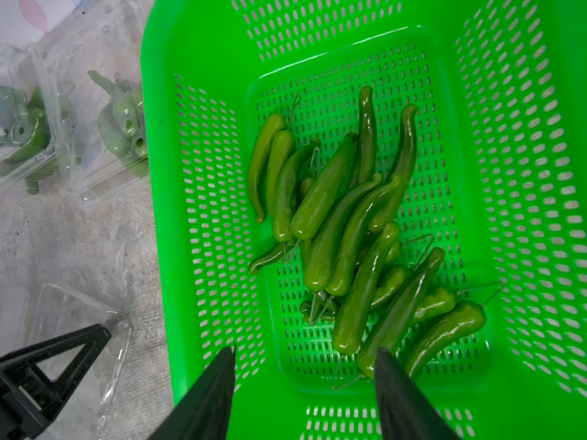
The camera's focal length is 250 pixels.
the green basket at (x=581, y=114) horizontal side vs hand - Right.
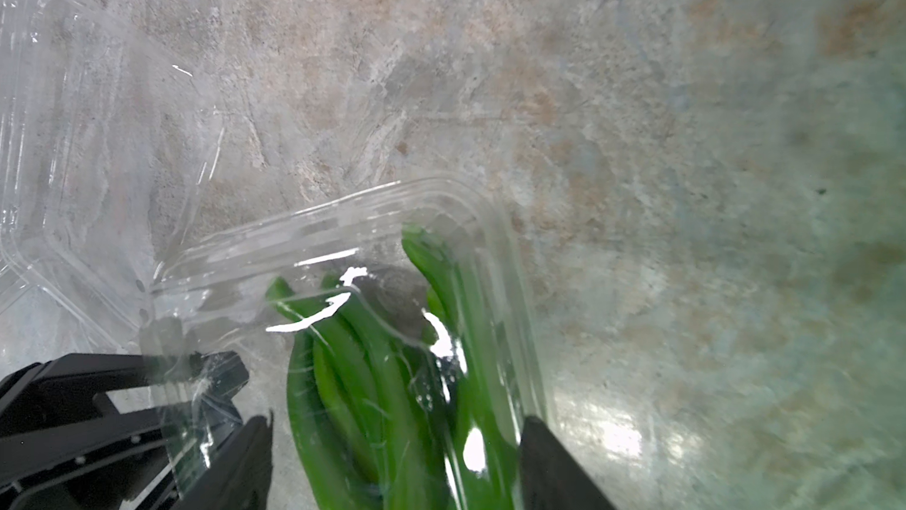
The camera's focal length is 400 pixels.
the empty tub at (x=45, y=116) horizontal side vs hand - Left.
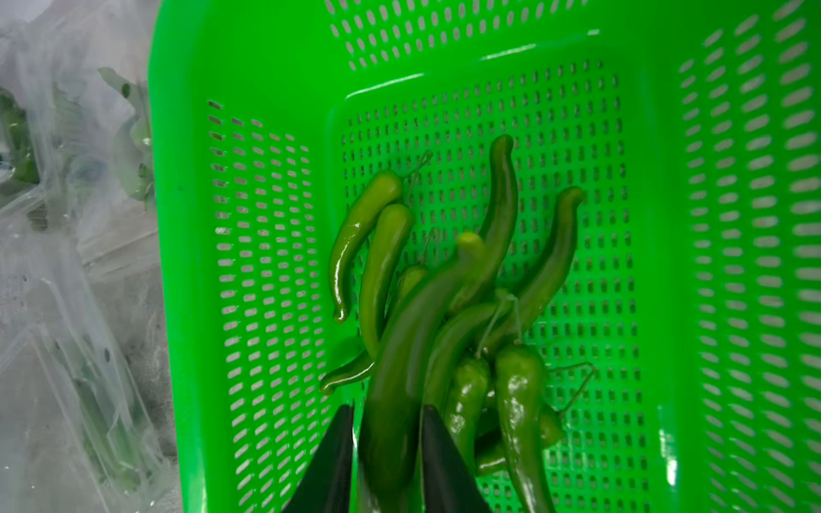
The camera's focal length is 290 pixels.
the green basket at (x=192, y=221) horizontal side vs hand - Left.
